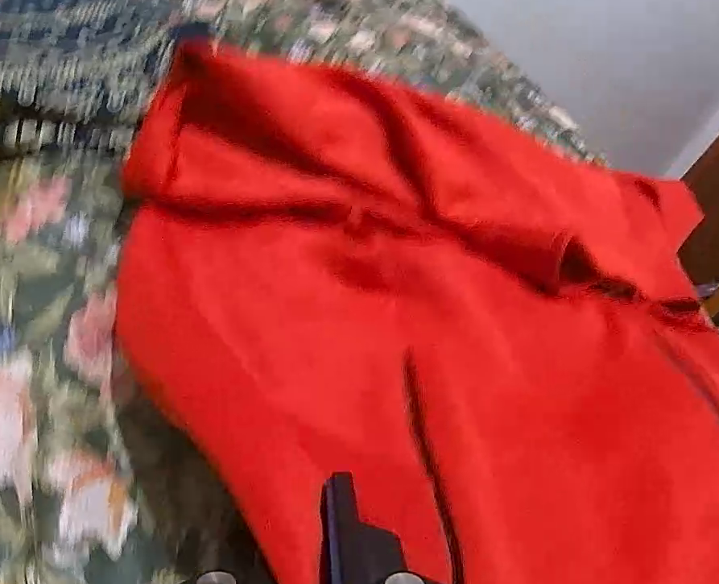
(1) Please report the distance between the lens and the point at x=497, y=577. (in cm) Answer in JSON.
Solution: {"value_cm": 13.5}
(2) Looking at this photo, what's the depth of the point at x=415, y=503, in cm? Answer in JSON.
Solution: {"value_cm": 15.4}
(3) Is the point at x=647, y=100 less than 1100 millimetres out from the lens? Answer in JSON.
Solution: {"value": false}
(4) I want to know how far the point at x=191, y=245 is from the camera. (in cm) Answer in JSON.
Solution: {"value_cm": 22.5}
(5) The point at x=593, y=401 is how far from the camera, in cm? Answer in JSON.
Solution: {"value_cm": 21.3}
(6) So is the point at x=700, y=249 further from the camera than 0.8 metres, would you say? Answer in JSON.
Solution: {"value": true}
